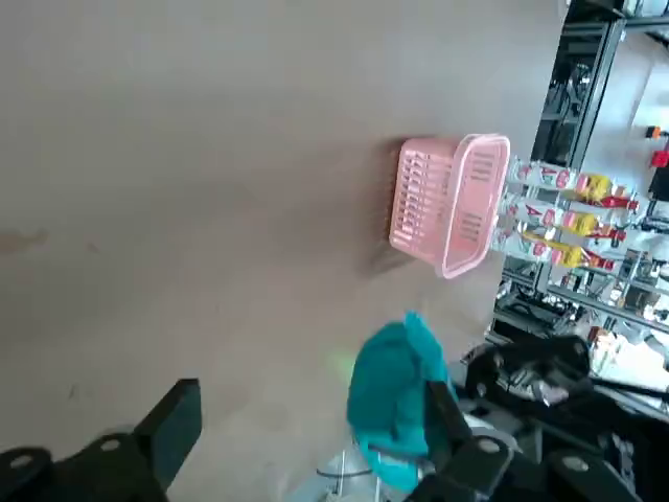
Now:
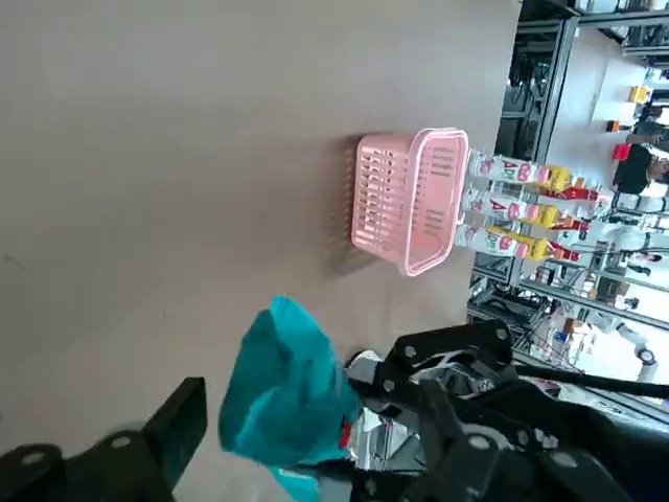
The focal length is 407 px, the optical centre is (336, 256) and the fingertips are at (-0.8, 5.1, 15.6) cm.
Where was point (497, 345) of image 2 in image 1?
[574, 358]
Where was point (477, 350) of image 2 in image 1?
[555, 361]
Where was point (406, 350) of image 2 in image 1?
[494, 358]
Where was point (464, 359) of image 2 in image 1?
[542, 368]
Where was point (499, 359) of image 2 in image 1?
[577, 371]
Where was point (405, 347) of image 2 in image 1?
[493, 355]
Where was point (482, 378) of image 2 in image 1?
[557, 386]
